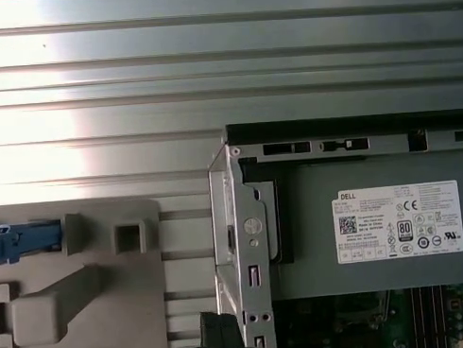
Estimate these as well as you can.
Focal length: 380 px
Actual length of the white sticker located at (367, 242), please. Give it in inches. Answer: 3.0 in.
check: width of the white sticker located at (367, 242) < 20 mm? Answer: No.
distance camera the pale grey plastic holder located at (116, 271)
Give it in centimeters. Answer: 36.5 cm.
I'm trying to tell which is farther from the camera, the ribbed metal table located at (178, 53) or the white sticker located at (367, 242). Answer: The ribbed metal table.
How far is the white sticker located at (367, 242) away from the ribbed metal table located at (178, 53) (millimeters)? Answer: 263 mm.
